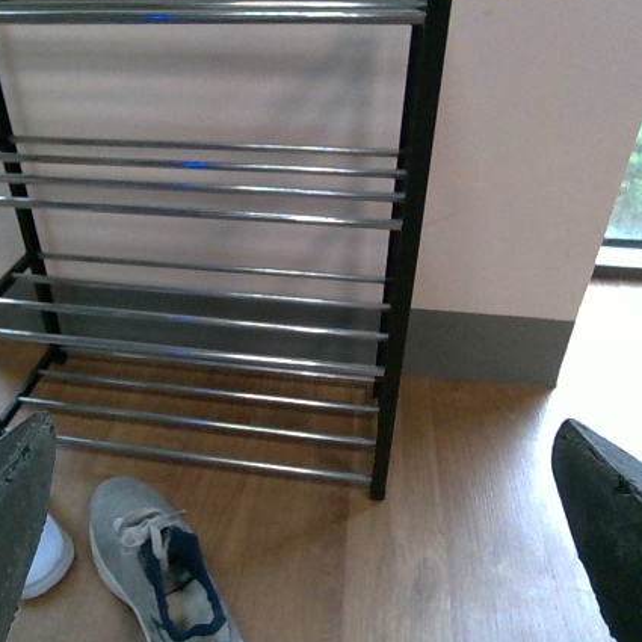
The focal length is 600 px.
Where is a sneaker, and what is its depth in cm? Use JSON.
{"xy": [157, 580], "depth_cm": 59.9}
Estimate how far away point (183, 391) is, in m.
0.86
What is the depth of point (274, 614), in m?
0.62
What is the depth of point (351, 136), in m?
0.67
